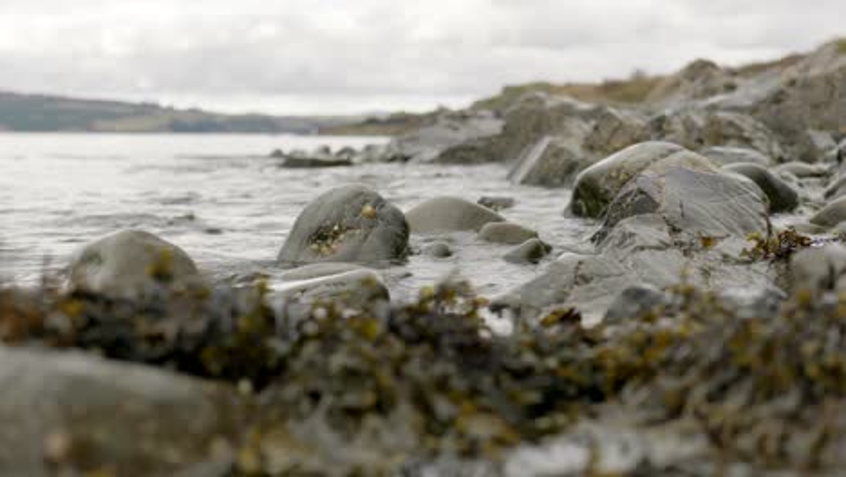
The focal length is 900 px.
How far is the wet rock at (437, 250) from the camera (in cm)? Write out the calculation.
Edges: (422, 250), (452, 250)
Real size ≈ 28.1 cm
Apparent size = 452 − 422 = 30 px
Distance = focal length × real size / apparent size = 900 × 28.1 / 30 = 843.0 cm
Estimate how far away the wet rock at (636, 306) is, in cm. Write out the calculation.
Edges: (602, 322), (661, 291)
Real size ≈ 31.4 cm
Apparent size = √((661 − 602)² + (322 − 291)²) = 67 px
Distance = focal length × real size / apparent size = 900 × 31.4 / 67 = 421.8 cm
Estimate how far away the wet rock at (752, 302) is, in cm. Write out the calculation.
Edges: (719, 295), (785, 297)
Real size ≈ 25.7 cm
Apparent size = √((785 − 719)² + (297 − 295)²) = 66 px
Distance = focal length × real size / apparent size = 900 × 25.7 / 66 = 350.5 cm
